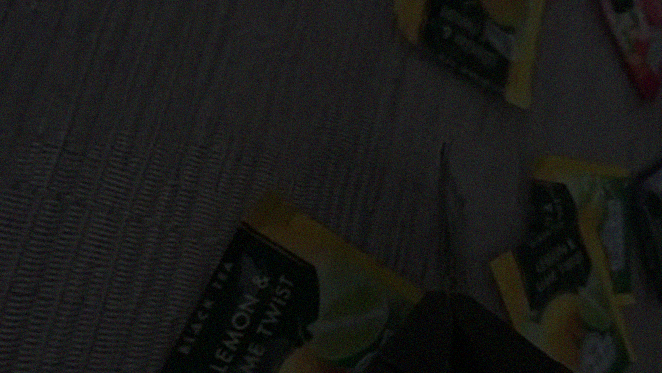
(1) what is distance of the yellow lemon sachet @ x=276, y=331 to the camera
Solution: 135 mm.
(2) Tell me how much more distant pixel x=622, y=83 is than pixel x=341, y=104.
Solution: 91 mm.
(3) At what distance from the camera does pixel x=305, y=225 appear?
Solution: 145 mm.
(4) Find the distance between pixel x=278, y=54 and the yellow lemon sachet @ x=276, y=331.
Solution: 75 mm.
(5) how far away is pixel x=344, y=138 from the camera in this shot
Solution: 157 mm.
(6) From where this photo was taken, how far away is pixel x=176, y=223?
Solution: 129 mm.
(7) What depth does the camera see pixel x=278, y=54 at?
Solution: 149 mm.
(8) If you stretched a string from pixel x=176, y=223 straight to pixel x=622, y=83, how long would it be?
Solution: 226 mm.
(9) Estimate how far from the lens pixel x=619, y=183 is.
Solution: 233 mm.
